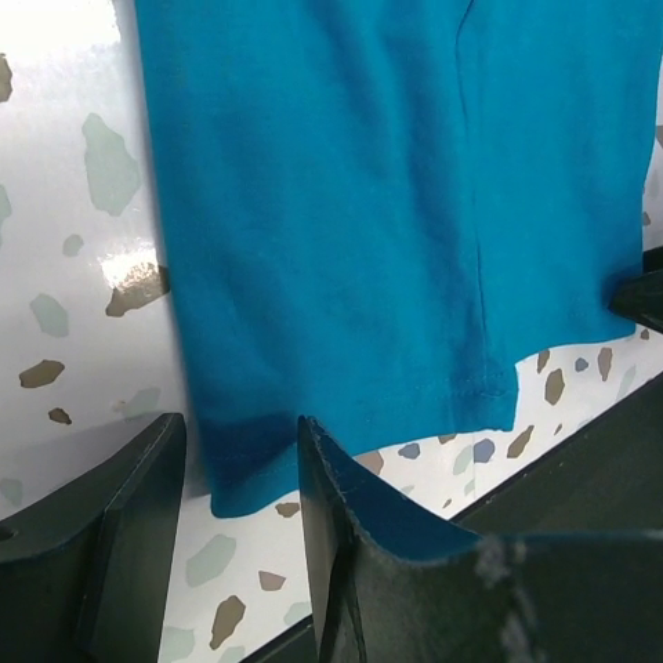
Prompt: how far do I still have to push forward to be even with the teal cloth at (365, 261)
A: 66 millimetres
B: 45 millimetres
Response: B

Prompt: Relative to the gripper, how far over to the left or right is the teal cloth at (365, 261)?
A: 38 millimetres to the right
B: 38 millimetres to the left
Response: A

